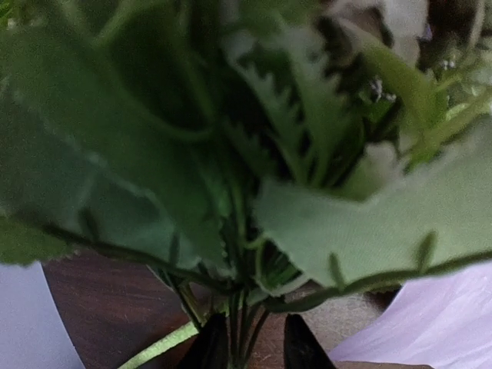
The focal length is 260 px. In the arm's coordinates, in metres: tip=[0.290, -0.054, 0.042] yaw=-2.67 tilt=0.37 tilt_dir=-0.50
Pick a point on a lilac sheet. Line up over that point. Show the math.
Lilac sheet: at (436, 324)
Spot straight below the gripper: (256, 322)
Error right in the picture ≈ 0.097 m
Error up in the picture ≈ -0.023 m
Picture right, in the arm's axes = (cos(yaw), sin(yaw)) = (cos(-2.67), sin(-2.67)) = (-0.891, -0.454)
Picture up, in the arm's axes = (-sin(yaw), cos(yaw)) = (0.454, -0.891)
Move = error right × picture right + error up × picture up = 0.097 × (-0.891, -0.454) + (-0.023) × (0.454, -0.891) = (-0.097, -0.024) m
Goal = tip + move = (0.290, -0.054) + (-0.097, -0.024) = (0.193, -0.078) m
Distance to move = √((-0.097)² + (-0.024)²) = 0.100 m
Lined up already (within 0.02 m)? 0.100 ≥ 0.02, so no
